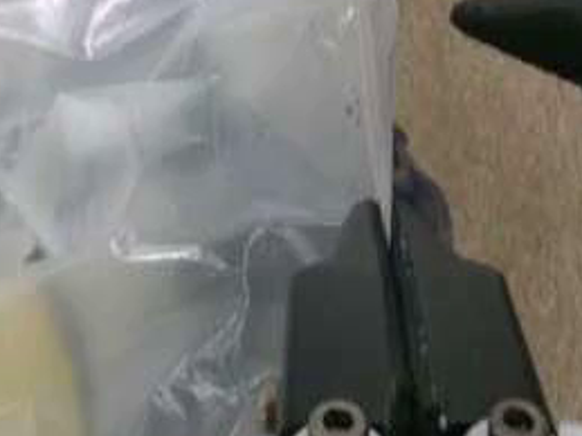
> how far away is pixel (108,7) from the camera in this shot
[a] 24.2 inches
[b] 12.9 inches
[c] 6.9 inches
[c] 6.9 inches
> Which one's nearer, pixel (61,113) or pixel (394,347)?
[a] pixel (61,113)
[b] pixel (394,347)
[b] pixel (394,347)
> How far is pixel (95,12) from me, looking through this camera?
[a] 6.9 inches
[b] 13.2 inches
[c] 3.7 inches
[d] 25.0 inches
[a] 6.9 inches
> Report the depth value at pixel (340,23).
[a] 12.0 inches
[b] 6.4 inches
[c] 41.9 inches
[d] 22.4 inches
[b] 6.4 inches
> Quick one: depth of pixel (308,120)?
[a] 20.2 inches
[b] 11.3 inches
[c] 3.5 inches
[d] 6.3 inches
[d] 6.3 inches
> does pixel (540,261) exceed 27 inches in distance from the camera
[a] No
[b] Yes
[a] No
